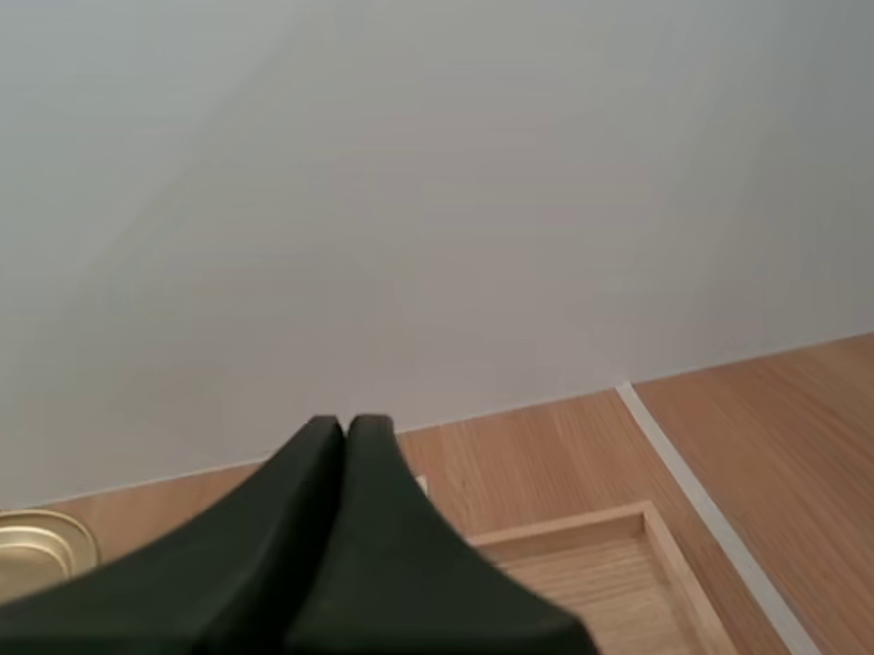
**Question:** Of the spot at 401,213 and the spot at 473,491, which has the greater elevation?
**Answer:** spot at 401,213

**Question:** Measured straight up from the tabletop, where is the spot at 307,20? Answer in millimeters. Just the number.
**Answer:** 341

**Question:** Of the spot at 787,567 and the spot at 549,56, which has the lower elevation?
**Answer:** spot at 787,567

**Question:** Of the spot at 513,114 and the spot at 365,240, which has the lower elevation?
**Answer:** spot at 365,240

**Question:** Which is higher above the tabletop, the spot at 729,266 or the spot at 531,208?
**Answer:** spot at 531,208

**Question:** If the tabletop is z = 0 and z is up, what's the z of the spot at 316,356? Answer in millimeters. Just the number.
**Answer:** 117

